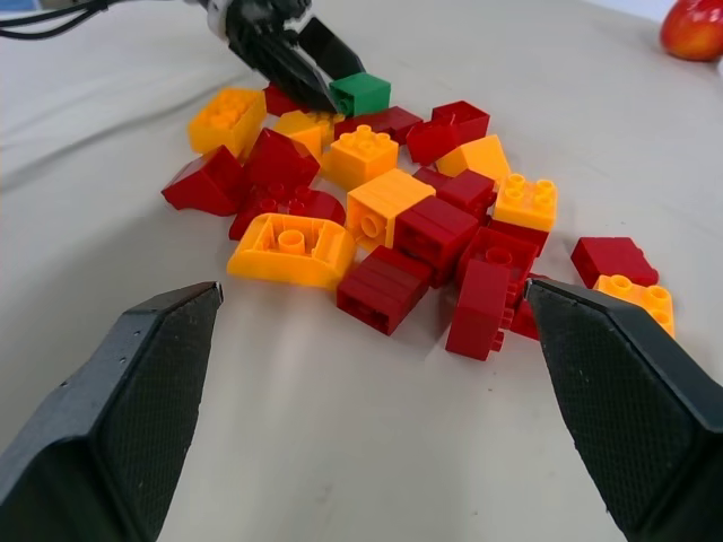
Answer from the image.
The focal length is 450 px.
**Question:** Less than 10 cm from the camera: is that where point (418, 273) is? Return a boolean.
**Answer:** False

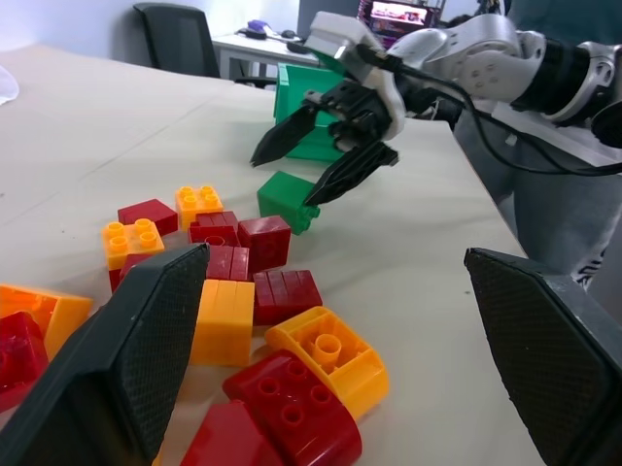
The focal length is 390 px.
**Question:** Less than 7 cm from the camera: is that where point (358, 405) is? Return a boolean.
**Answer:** False

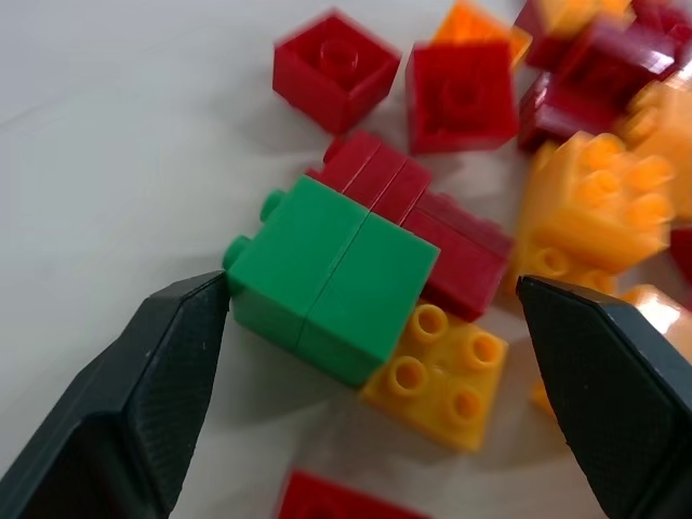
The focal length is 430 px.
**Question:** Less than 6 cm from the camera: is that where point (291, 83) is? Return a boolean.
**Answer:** False

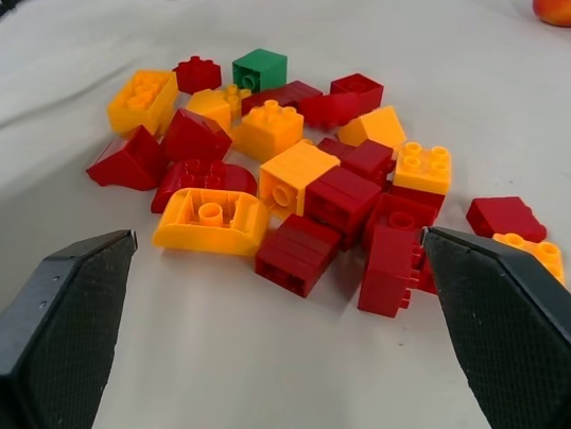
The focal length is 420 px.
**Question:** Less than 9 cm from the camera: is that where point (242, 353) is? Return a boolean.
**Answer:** False

